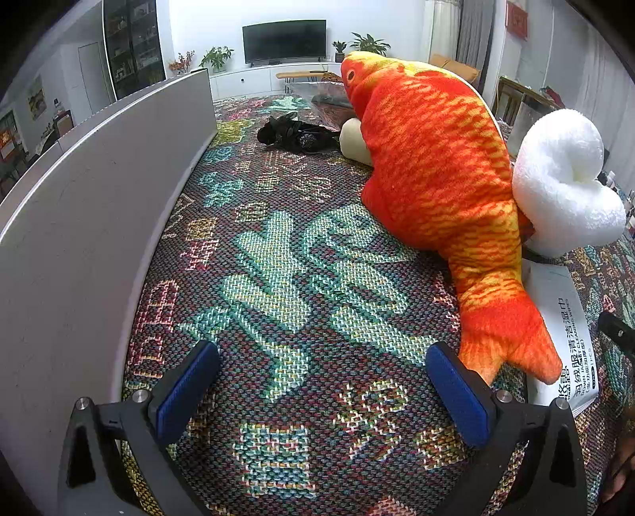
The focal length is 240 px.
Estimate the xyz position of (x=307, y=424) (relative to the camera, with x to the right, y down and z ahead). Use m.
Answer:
(-0.006, 0.067, 0.092)

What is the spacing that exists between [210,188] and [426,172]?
0.577 feet

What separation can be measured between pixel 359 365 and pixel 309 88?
24.5cm

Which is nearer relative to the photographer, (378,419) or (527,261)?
(378,419)

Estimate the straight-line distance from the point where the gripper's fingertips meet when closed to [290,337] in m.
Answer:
0.020

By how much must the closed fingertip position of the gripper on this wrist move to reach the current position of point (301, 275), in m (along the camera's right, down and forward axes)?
(-0.011, -0.033, 0.009)

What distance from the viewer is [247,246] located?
0.500ft

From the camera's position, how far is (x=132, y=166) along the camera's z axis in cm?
11.2

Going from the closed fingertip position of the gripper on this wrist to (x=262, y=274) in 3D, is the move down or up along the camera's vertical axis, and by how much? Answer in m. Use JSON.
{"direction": "up", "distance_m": 0.033}

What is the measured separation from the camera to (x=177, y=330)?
11.6 centimetres

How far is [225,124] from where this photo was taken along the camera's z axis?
0.304 m

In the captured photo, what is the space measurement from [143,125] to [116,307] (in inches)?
4.86

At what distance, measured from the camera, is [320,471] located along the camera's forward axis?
79 millimetres

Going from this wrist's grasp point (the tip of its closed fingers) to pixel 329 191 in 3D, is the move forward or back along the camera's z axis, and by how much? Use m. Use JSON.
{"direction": "forward", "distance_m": 0.058}

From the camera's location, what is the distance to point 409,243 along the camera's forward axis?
0.141 meters

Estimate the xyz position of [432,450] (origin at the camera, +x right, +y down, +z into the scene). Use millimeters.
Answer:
(51, 82, 82)

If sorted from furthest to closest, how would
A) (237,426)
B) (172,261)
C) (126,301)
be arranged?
(172,261)
(126,301)
(237,426)

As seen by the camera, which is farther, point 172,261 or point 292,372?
point 172,261

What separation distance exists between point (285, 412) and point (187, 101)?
27.5 centimetres

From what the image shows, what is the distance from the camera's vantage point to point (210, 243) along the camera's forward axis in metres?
0.154

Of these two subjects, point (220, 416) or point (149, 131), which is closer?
point (220, 416)

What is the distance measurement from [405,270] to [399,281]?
0.010 meters

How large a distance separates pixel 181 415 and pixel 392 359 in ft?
0.317

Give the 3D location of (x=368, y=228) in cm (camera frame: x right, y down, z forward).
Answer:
(3.2, -3.0, 16.4)

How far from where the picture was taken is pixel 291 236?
0.158 metres

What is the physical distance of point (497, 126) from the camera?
0.086 m

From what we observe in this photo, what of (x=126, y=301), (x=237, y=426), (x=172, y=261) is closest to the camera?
(x=237, y=426)
